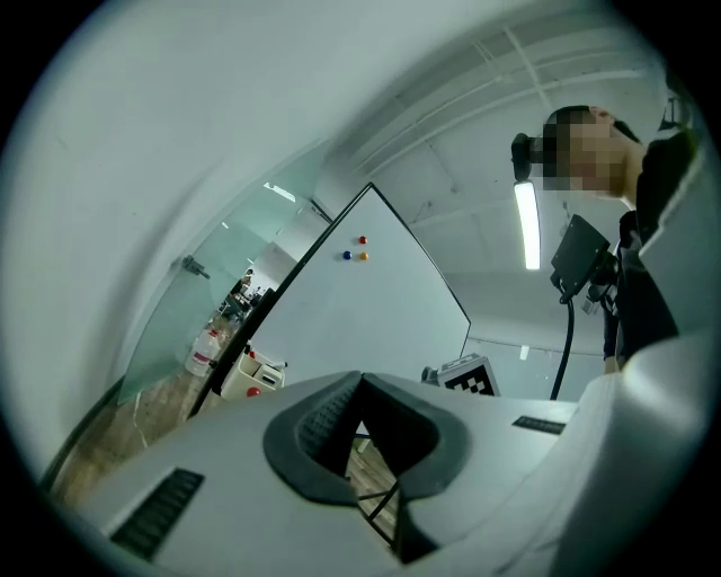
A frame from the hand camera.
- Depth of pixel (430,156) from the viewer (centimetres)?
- approximately 186 centimetres
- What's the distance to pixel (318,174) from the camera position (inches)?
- approximately 61 inches
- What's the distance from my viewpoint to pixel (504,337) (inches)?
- approximately 100 inches
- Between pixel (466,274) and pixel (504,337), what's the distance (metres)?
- approximately 1.59 metres
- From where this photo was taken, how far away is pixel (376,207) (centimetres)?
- approximately 65 centimetres
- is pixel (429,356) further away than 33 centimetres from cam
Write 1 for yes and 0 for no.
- 1
